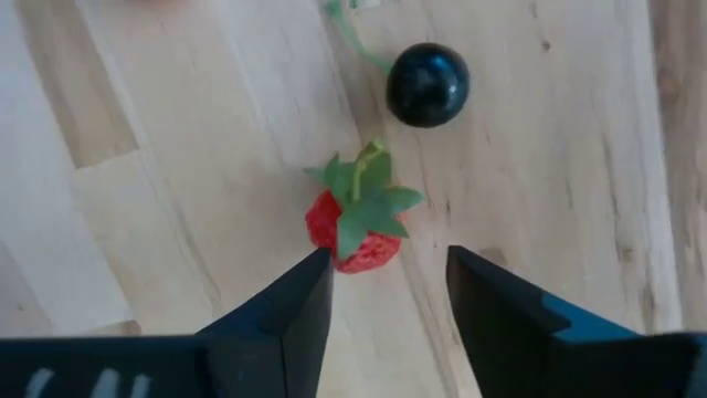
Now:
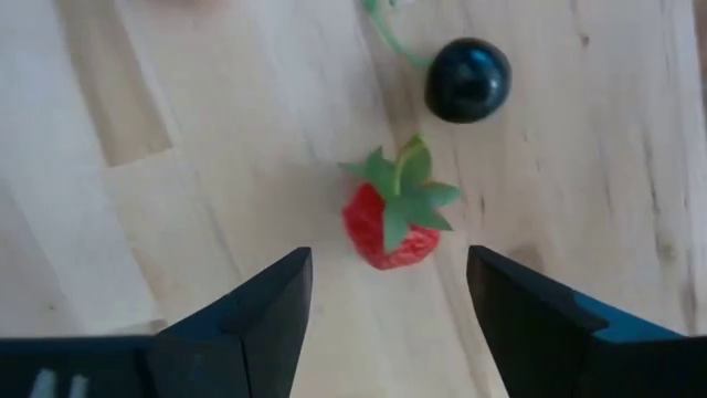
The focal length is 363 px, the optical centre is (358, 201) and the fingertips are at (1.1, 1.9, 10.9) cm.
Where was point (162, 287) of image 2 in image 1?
[134, 289]
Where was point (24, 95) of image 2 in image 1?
out of view
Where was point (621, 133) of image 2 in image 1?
[582, 137]
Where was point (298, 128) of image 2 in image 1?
[265, 131]
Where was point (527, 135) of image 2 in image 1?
[490, 138]
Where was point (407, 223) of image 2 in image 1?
[364, 228]
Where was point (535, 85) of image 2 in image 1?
[497, 89]
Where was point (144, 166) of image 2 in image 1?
[111, 167]
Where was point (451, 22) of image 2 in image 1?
[413, 26]
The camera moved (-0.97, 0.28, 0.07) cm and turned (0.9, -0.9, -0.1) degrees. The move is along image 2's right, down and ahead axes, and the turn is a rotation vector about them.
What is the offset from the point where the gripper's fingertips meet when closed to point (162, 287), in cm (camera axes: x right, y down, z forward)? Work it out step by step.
Match in image 1: (134, 289)
Lens distortion: small
With the camera's turn undone = (134, 289) rotated by (-0.9, 0.9, 0.1) degrees = (141, 294)
Disparity in x = 141 - 162 = -21 px
Pixels from centre = 141 - 358 = -217 px
Depth = (focal length × move right - pixels from centre × move ahead) / disparity = (363 × (-0.97) - (-217) × 0.07) / (-21) = (-352.11 - (-15.19)) / (-21) = -336.92 / (-21) = 16.0 cm
Right of the camera = (x - centre x) × depth / focal length = (162 - 358) × 16.0 / 363 = -8.6 cm
Down from the camera = (y - centre y) × depth / focal length = (287 - 201) × 16.0 / 363 = 3.8 cm
Offset = (right, down, depth) - fingertips = (-8.6, 3.8, 16.0) - (1.1, 1.9, 10.9) = (-9.7, 1.9, 5.1) cm
Would the fingertips close on that exact spot? no
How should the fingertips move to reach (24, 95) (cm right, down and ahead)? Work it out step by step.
Match in image 1: out of view, so can't triangulate
Depth by eye ≈ 13.6 cm
Right of the camera ≈ -12.7 cm
Down from the camera ≈ -4.0 cm
Offset = (right, down, depth) - fingertips = (-12.7, -4.0, 13.6) - (1.1, 1.9, 10.9) = (-13.8, -5.9, 2.7) cm
Would the fingertips close on that exact spot? no
